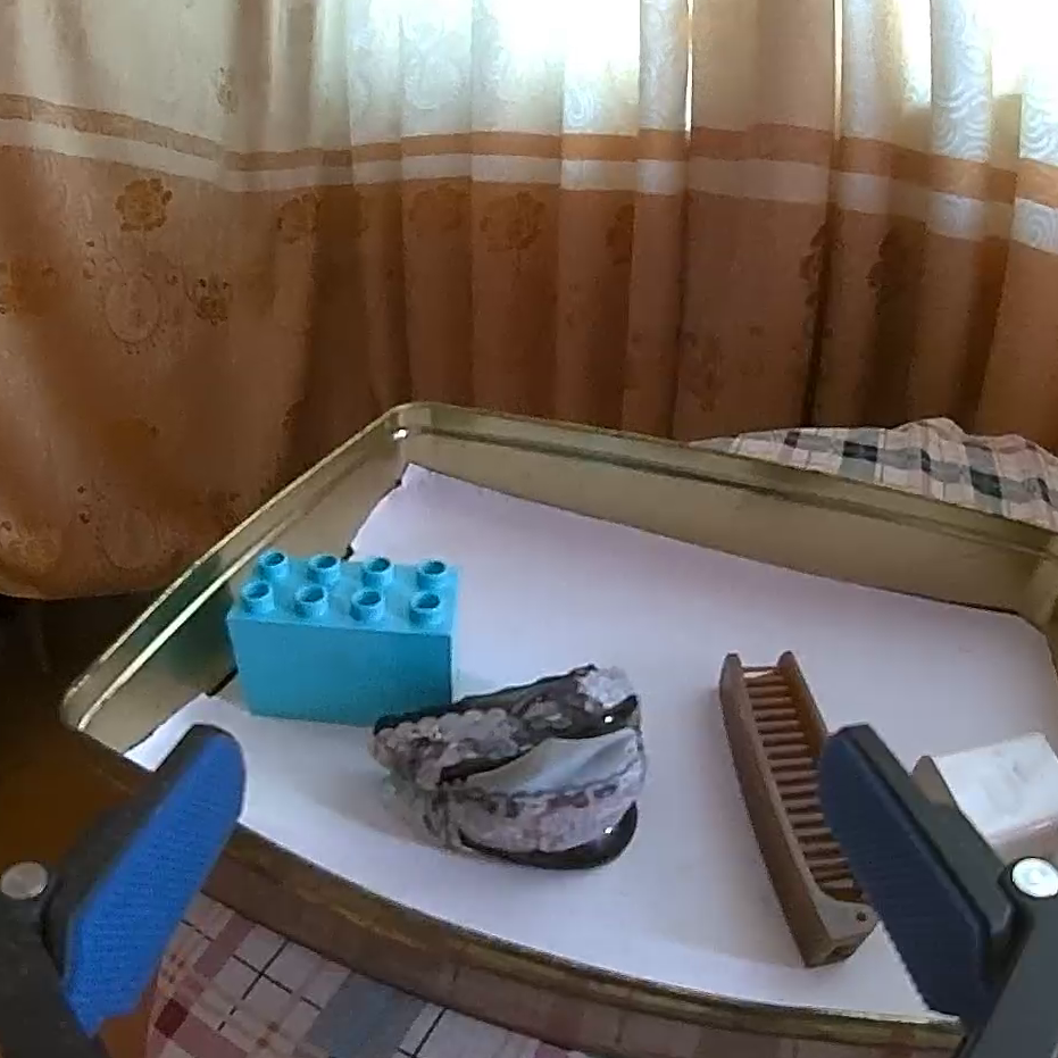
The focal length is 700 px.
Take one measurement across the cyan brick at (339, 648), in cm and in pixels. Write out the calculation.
True span ~ 4.9 cm
Edge pixels: (335, 723), (345, 555)
Span in the image = sqrt((345 - 335)**2 + (723 - 555)**2) = 168 px
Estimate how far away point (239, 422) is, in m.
1.01
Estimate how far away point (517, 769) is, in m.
0.14
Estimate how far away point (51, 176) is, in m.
0.62
